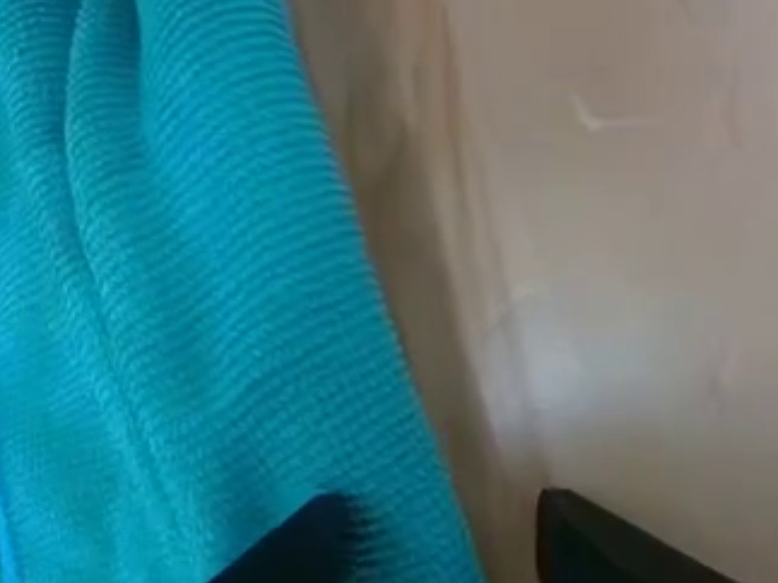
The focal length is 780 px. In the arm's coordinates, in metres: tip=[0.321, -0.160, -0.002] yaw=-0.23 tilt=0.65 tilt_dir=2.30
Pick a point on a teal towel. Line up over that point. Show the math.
Teal towel: at (181, 393)
Spot straight below the gripper: (435, 527)
Offset right in the image ≈ -0.037 m
Offset up in the image ≈ 0.019 m
Image right, in the arm's axes = (cos(yaw), sin(yaw)) = (cos(-0.23), sin(-0.23)) = (0.974, -0.228)
Image up, in the arm's axes = (-sin(yaw), cos(yaw)) = (0.228, 0.974)
Move = offset right · image right + offset up · image up = -0.037 · (0.974, -0.228) + 0.019 · (0.228, 0.974) = (-0.032, 0.027) m
Target = tip + move = (0.321, -0.160) + (-0.032, 0.027) = (0.289, -0.133) m
Length of the move = √((-0.032)² + 0.027²) = 0.042 m
Already lined up (within 0.02 m)? 0.042 ≥ 0.02, so no
